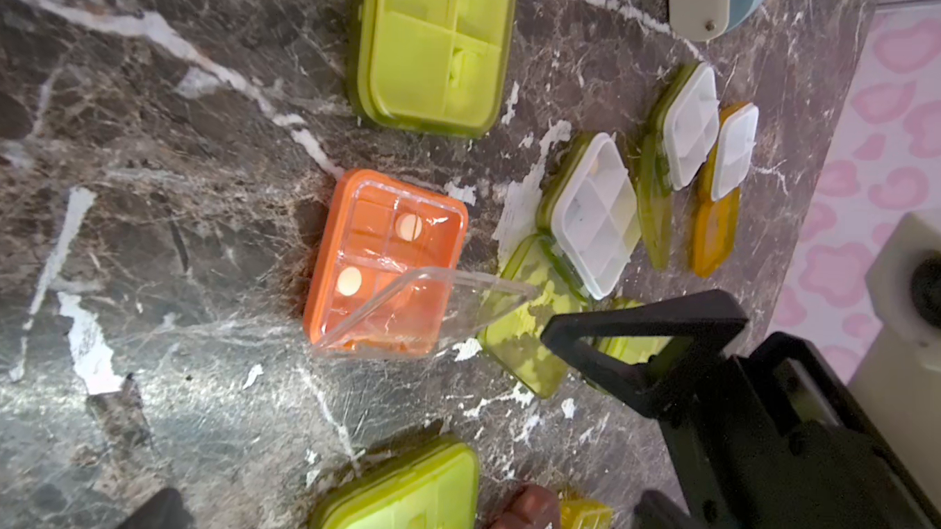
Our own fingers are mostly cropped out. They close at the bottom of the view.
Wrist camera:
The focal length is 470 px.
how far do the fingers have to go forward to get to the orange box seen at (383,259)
0.104 meters.
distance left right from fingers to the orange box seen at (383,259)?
Left 0.010 meters.
